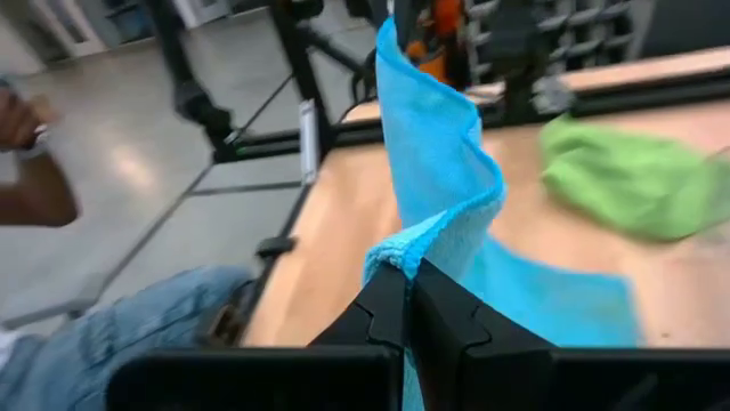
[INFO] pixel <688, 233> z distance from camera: 39.0 cm
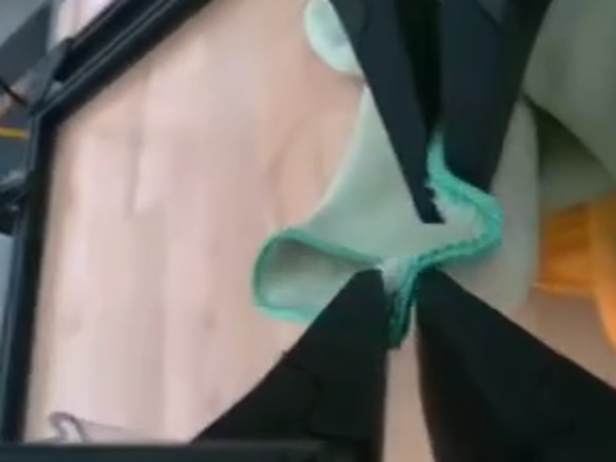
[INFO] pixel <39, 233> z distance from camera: 59.4 cm
